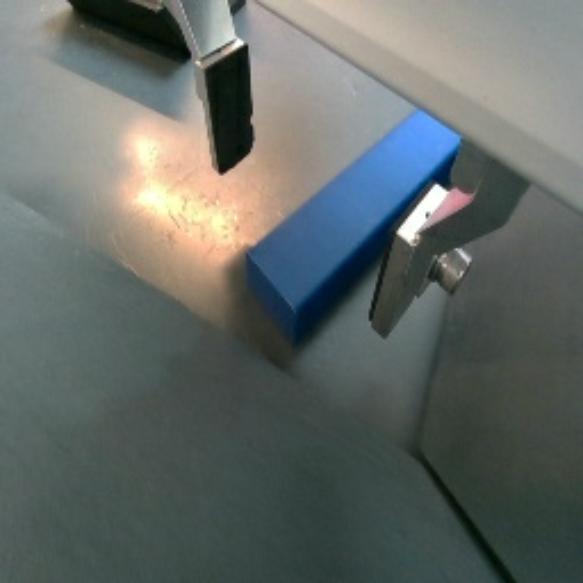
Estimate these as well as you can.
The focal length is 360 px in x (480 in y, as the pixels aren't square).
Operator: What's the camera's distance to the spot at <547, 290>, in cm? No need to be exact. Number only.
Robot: 13
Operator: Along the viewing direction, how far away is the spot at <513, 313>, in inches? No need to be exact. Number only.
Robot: 5
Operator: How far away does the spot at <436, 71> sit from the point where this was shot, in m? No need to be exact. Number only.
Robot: 0.06
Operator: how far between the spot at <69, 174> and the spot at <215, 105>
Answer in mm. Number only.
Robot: 105
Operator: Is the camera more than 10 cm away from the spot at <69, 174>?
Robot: yes
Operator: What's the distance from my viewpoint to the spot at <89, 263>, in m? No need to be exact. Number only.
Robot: 0.15
